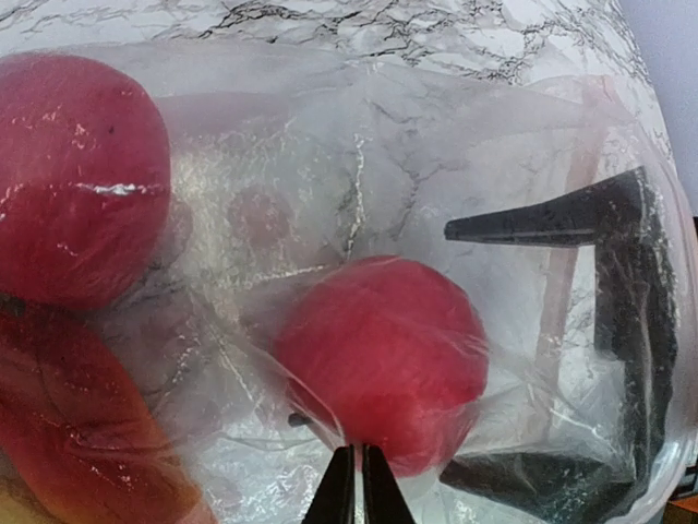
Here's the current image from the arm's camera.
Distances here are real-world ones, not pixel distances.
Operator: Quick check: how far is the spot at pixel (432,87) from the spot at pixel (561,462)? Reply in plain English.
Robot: The spot at pixel (561,462) lies at a distance from the spot at pixel (432,87) of about 19.6 cm.
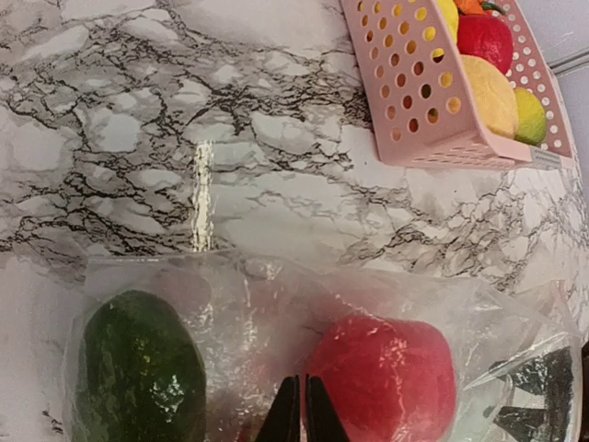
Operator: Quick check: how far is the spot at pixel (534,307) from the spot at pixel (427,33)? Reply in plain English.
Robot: The spot at pixel (427,33) lies at a distance from the spot at pixel (534,307) of about 33.4 cm.
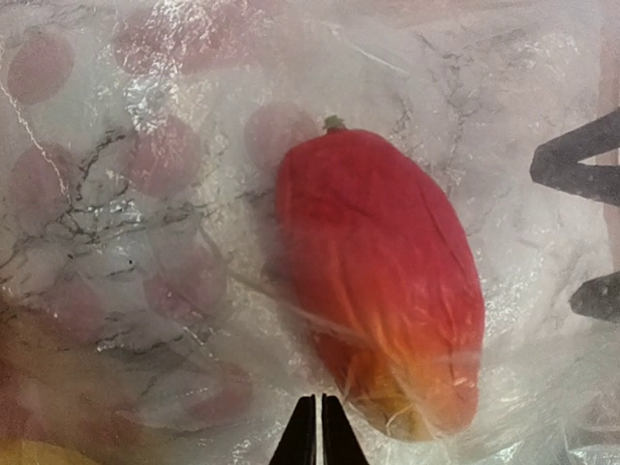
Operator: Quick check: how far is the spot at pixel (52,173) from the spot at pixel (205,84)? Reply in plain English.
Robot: The spot at pixel (205,84) lies at a distance from the spot at pixel (52,173) of about 5.7 cm.
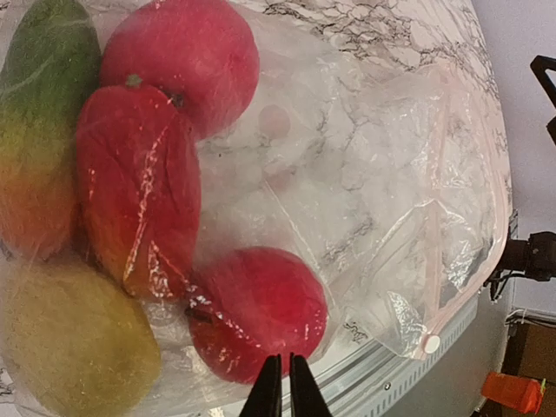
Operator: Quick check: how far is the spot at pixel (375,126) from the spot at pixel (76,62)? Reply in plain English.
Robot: The spot at pixel (76,62) lies at a distance from the spot at pixel (375,126) of about 24.5 cm.
